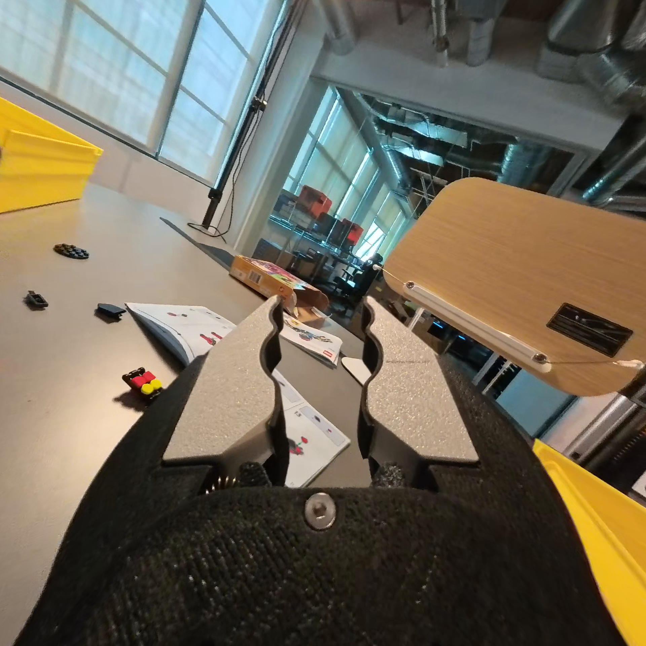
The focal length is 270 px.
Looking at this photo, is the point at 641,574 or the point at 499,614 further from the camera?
the point at 641,574

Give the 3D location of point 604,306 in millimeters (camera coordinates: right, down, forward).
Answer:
(344, -20, 331)

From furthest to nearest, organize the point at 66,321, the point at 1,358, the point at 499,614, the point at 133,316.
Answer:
the point at 133,316 > the point at 66,321 > the point at 1,358 > the point at 499,614

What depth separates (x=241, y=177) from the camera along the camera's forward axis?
3433mm

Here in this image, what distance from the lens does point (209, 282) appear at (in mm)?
485

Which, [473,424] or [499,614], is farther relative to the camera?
[473,424]

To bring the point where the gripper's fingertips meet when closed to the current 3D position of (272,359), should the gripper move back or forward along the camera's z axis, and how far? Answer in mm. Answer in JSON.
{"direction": "back", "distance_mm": 50}

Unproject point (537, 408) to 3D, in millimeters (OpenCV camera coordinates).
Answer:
(2818, 1131, 3567)

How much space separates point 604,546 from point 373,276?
432.4 cm

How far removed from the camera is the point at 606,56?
1828 millimetres

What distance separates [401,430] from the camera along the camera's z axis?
0.225 ft

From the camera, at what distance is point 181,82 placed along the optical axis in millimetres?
2587

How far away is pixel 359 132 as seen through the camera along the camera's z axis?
488.6cm

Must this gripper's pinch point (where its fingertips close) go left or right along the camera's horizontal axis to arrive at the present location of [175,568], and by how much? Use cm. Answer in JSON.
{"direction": "left", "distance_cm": 2.3}

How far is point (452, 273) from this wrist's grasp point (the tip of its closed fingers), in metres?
0.34

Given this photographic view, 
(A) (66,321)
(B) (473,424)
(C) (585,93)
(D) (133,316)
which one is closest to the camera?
(B) (473,424)

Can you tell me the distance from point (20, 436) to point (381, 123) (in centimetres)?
502.9

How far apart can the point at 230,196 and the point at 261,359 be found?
398.4cm

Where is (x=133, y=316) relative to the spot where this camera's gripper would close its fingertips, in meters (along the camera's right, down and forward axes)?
(-0.199, 0.006, 0.132)

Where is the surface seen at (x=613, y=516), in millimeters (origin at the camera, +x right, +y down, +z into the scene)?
(246, 164, 230)

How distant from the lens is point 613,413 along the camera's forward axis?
131.11 inches

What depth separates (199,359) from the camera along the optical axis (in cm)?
9.2

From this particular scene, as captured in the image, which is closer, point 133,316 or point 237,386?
point 237,386

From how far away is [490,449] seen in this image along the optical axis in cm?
6.4

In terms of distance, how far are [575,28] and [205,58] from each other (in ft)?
9.85

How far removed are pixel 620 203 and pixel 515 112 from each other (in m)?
1.44

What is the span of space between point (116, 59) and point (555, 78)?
11.469 feet
